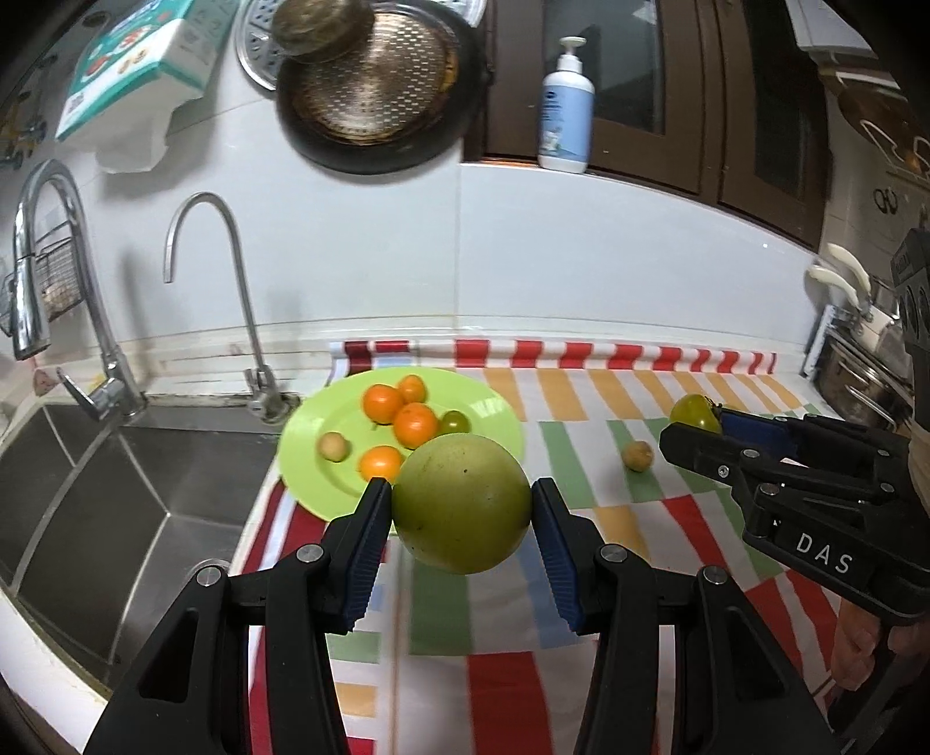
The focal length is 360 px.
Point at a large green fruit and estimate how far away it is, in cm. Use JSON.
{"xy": [460, 502], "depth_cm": 10.0}
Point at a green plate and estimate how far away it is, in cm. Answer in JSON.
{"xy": [327, 488], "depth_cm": 26.2}
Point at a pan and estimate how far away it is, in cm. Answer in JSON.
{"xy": [392, 103], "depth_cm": 25.3}
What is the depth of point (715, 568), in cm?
6.2
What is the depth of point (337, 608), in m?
0.062
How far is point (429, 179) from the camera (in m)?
0.338
